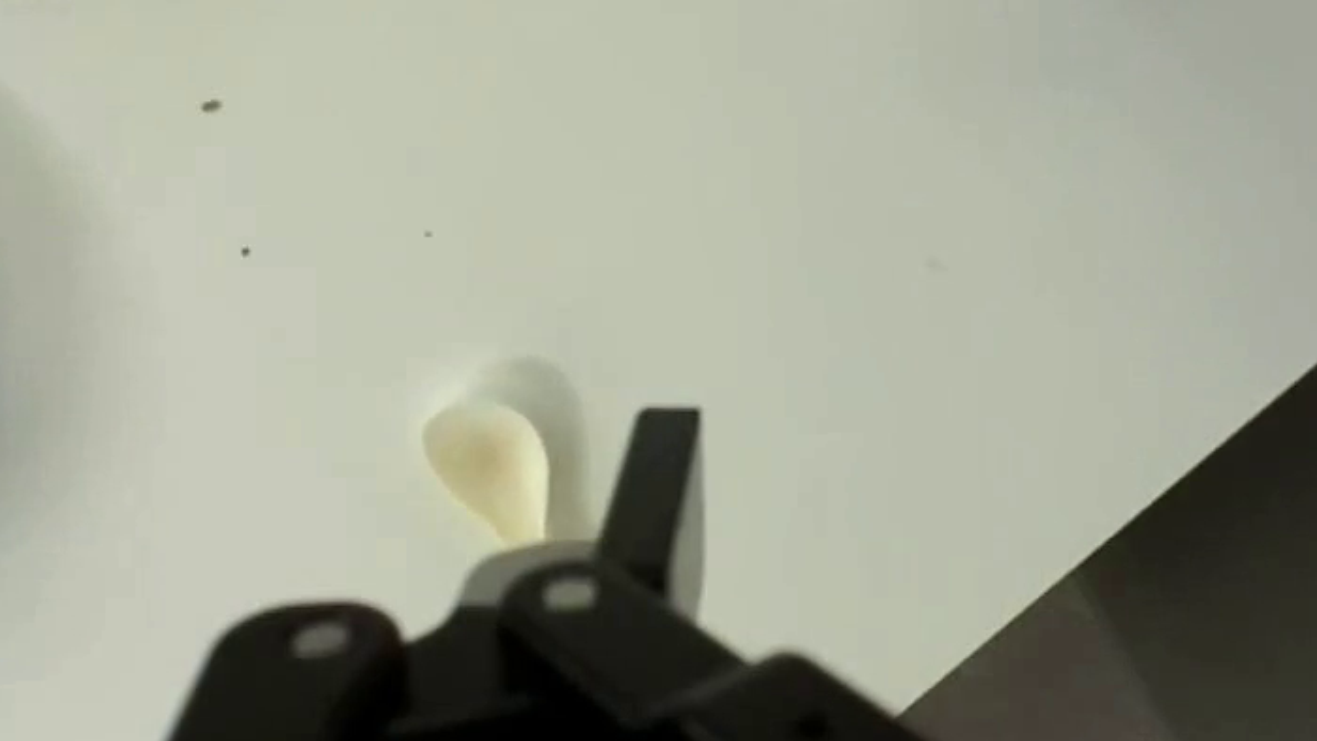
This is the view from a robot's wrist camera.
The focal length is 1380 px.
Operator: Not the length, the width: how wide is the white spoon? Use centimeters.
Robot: about 4.6 centimeters
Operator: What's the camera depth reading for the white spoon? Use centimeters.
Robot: about 41.6 centimeters
